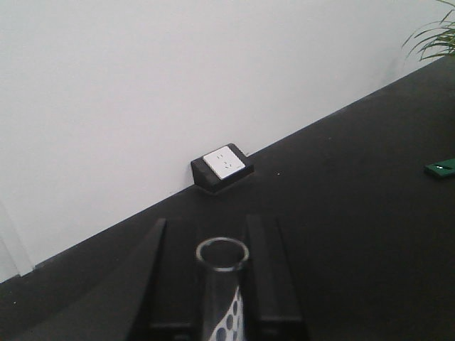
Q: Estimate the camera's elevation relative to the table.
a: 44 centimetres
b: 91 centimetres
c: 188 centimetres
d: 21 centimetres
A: a
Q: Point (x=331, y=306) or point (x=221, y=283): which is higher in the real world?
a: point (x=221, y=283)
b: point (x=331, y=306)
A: a
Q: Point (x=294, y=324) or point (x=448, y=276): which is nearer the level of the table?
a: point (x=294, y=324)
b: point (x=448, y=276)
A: b
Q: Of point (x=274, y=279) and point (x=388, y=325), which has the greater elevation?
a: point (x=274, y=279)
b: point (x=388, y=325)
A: a
